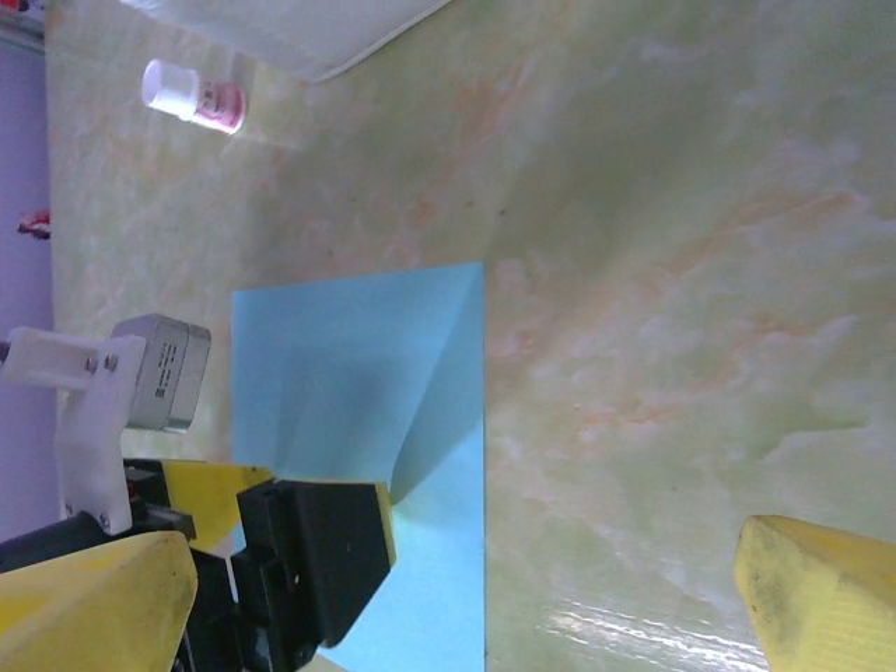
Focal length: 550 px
[INFO] Vertical direction from the gripper axis to the bottle near (175, 90) in wrist view: up
[INFO] the paper near (359, 371) distance (gripper tips): 18.1 centimetres
[INFO] the bottle near (175, 90) left/right from fingers: left: 15.7 centimetres
[INFO] the bottle near (175, 90) forward distance from tips along the gripper's axis: 26.3 centimetres
